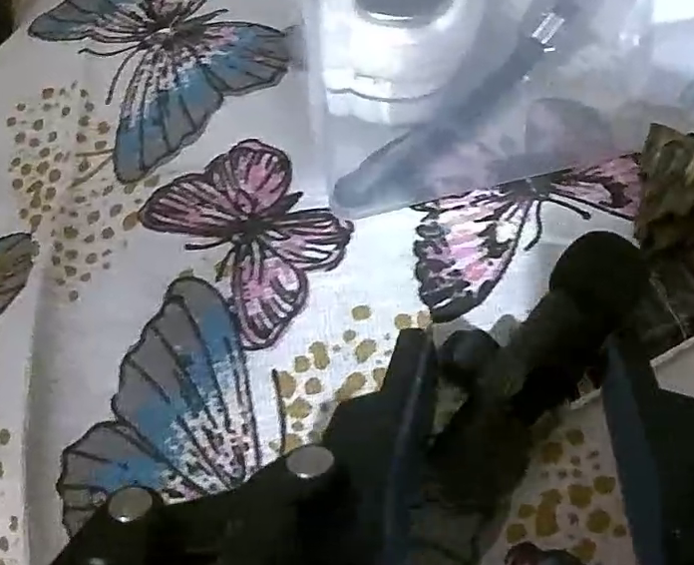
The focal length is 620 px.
<question>Need depth of the spot at (345, 365) from the camera.</question>
<answer>About 13 cm</answer>
<question>Distance, the spot at (122, 155) to the spot at (160, 1)?</question>
<answer>About 6 cm</answer>
<question>please estimate depth for the spot at (61, 62)</question>
<answer>About 18 cm</answer>
<question>Which is at a greater distance from the camera, the spot at (160, 1) or the spot at (201, 476)?</question>
<answer>The spot at (160, 1)</answer>
<question>Give me the range from the camera to the spot at (122, 155).</question>
<answer>About 16 cm</answer>
<question>Tell me whether the spot at (270, 44) is closer to the camera than the spot at (236, 236). (yes/no)</question>
<answer>No</answer>
<question>Please estimate how far the spot at (201, 476) lies from the spot at (61, 62).</question>
<answer>About 13 cm</answer>
